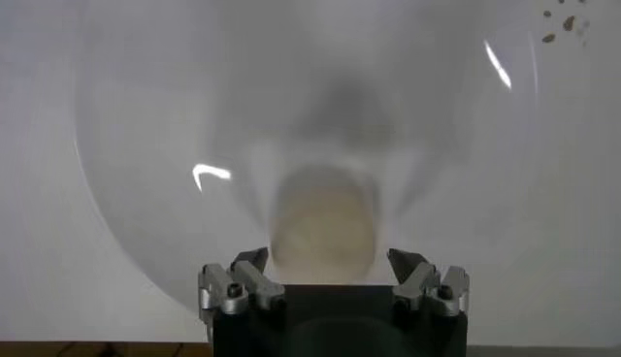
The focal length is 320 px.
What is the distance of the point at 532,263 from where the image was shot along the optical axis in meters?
0.295

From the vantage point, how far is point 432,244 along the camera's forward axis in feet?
0.905

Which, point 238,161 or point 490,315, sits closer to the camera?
point 238,161

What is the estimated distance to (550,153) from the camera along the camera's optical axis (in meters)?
0.271

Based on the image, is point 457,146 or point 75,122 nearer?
point 75,122

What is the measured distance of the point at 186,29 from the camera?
209 millimetres

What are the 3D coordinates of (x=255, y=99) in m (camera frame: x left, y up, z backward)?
(0.042, 0.058, -0.229)

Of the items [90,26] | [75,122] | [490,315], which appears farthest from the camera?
[490,315]

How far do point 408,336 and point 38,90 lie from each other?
27.4 centimetres

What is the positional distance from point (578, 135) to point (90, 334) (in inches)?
17.48

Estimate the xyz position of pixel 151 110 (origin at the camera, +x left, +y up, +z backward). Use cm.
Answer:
(11.2, 4.8, -21.8)

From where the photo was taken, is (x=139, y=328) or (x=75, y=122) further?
(x=139, y=328)

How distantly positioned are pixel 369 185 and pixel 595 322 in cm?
28.7

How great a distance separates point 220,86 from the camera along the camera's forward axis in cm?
22.4

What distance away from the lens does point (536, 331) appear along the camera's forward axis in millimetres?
316

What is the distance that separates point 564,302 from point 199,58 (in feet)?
1.296

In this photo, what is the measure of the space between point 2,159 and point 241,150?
0.166 meters

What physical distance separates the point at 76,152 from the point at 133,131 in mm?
50

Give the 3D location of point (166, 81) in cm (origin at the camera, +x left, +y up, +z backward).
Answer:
(10.1, 6.7, -21.6)

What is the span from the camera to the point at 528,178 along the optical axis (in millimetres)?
274

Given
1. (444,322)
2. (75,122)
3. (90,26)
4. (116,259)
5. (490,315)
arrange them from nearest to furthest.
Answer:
(444,322)
(90,26)
(75,122)
(116,259)
(490,315)

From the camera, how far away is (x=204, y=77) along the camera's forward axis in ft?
0.723

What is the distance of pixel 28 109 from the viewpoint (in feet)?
0.711
